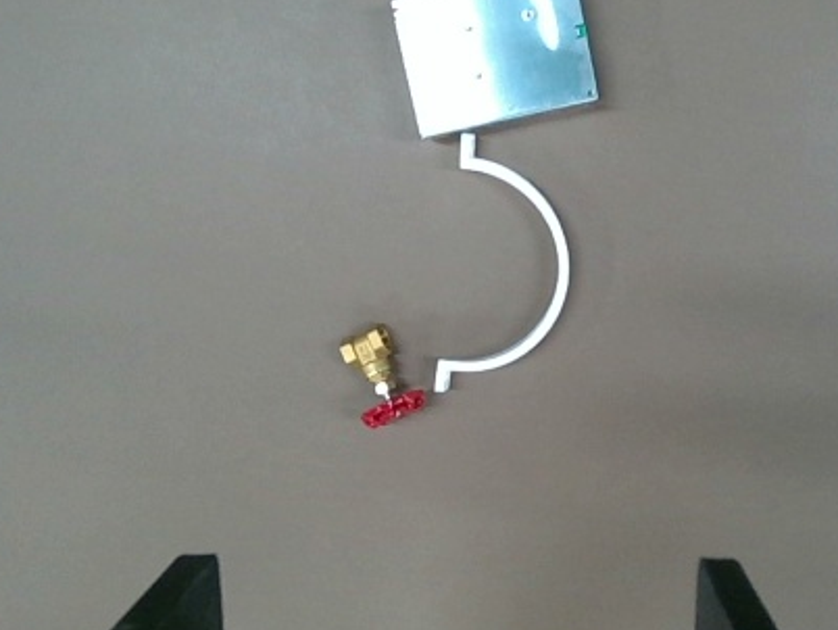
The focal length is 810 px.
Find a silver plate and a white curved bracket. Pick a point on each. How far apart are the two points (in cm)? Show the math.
Silver plate: at (495, 49), depth ≈ 56.9 cm
White curved bracket: at (449, 366), depth ≈ 62.7 cm
Offset in the image plane ≈ 23.1 cm
Depth offset = 62.7 − 56.9 = 5.8 cm
Distance = √(offset in the image plane² + depth offset²) = √(23.1² + 5.8²) = 23.8 cm
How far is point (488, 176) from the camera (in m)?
0.622
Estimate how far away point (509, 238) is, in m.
0.628
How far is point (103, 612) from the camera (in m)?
0.700
